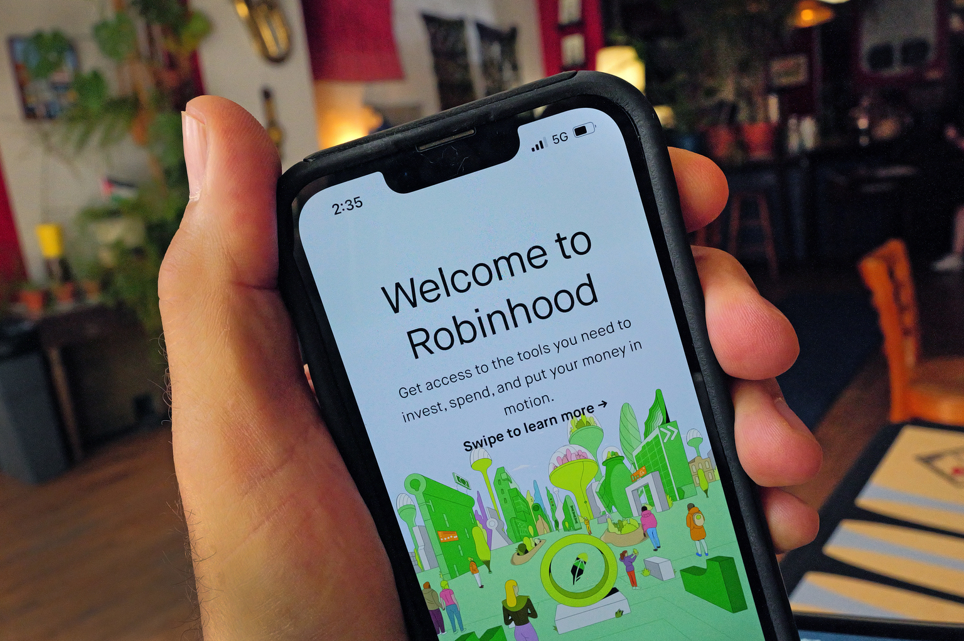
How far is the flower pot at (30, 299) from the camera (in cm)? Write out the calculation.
Endpoints: (32, 285), (32, 313)
Real size ≈ 15.1 cm
Size in pixels = 313 − 285 = 28 px
Focal length ≈ 750 px
Distance from the camera = focal length × real size ÷ size in pixels = 750 × 15.1 ÷ 28 = 404.5 cm
